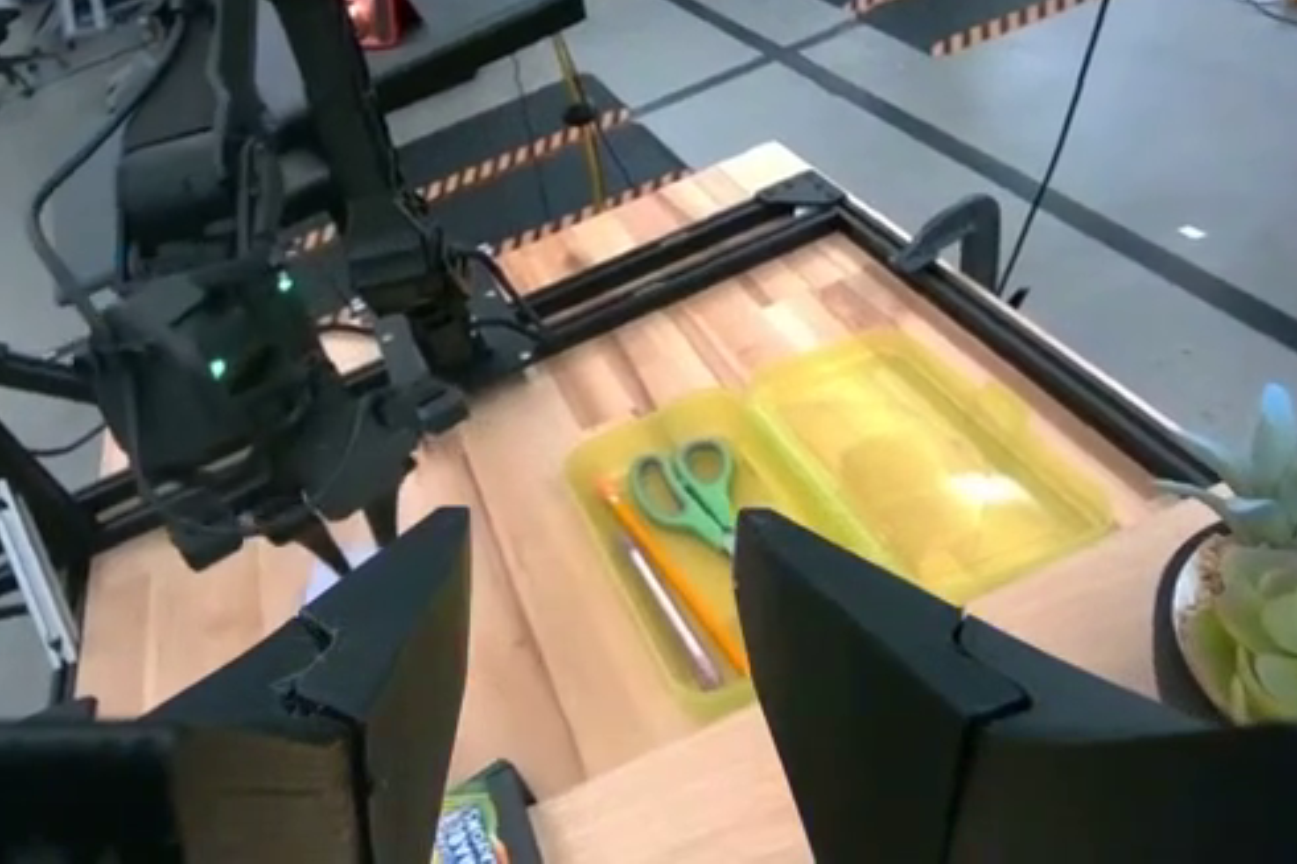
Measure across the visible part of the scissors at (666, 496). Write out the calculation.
Real span ~ 6.8 cm
Opposite edges: (632, 496), (730, 496)
Apparent span = 730 - 632 = 98 px
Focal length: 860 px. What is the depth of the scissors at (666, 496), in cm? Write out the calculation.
Distance from the camera = focal length * real span / apparent span = 860 * 6.8 / 98 = 59.7 cm
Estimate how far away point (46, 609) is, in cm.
66.2
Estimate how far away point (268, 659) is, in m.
0.066
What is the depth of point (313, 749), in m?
0.051
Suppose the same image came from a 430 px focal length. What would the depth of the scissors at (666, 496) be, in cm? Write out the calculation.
Distance from the camera = focal length * real span / apparent span = 430 * 6.8 / 98 = 29.8 cm
